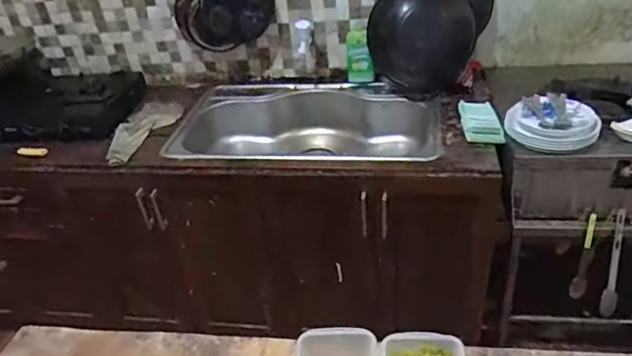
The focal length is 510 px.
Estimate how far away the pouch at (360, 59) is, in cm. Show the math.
Edges: (355, 28), (362, 82)
Real size ≈ 18.5 cm
Apparent size = √((362 - 355)² + (82 - 28)²) = 54 px
Depth = focal length × real size / apparent size = 510 × 18.5 / 54 = 174.7 cm
